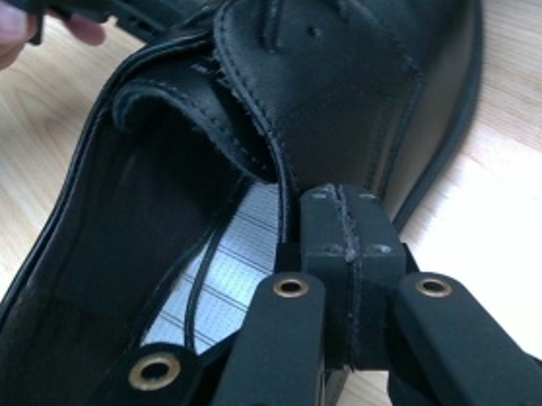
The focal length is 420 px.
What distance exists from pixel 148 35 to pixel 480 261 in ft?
0.522

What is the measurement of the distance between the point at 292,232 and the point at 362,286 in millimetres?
27

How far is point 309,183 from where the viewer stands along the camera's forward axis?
0.109m

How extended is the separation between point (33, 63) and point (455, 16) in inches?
11.30

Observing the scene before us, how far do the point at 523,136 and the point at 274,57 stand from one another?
0.123 m

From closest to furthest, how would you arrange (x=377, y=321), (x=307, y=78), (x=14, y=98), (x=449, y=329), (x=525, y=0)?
1. (x=449, y=329)
2. (x=377, y=321)
3. (x=307, y=78)
4. (x=525, y=0)
5. (x=14, y=98)

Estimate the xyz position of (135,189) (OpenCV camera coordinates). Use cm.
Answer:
(-5.2, -0.5, 16.6)

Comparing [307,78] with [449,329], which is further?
[307,78]

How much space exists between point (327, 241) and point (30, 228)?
0.733 ft

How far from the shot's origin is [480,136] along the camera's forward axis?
175mm

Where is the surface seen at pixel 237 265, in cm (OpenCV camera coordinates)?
(-1.4, 2.8, 19.3)

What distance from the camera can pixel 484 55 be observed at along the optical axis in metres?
0.189

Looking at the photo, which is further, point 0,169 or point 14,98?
point 14,98

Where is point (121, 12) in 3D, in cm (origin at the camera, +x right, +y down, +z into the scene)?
(-5.7, -7.3, 16.5)

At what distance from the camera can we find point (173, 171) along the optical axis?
174 millimetres

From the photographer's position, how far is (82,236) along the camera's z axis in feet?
0.501

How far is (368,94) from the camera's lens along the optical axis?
0.420ft

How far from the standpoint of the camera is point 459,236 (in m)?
0.163

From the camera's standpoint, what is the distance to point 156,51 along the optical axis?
0.106 m

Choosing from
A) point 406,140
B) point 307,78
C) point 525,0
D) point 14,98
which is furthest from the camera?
point 14,98

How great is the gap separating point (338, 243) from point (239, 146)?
3.5 cm

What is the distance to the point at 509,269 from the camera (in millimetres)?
151

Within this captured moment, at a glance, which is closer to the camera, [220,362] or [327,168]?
[220,362]
